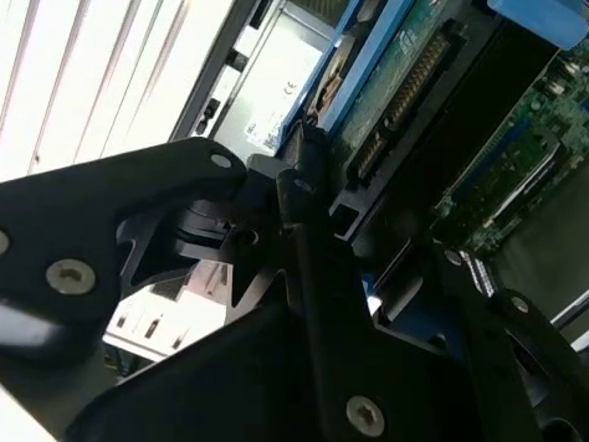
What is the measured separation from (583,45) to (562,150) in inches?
3.91

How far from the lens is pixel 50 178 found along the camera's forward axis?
84mm

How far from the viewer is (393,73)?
126 mm

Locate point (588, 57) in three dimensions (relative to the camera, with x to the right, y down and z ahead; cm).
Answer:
(26.3, -14.6, 41.9)

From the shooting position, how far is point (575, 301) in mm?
391

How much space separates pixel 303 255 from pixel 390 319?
4.6cm

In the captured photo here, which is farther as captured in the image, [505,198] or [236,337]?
[505,198]

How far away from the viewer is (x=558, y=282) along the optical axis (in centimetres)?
42.9

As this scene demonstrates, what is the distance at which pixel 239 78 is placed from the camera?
30.5 cm

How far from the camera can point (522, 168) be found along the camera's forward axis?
1.386 ft

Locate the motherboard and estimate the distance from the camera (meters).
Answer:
[548, 107], 0.448 meters

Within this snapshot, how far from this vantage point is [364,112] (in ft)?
0.449

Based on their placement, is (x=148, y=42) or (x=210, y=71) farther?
(x=148, y=42)

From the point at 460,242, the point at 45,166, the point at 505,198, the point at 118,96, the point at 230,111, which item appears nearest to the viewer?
the point at 230,111

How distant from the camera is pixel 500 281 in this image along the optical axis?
51.5cm

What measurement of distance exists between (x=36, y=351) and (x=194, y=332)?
2.086ft

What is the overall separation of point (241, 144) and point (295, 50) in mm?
75

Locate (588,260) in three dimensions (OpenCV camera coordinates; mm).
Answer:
(250, 33, 405)
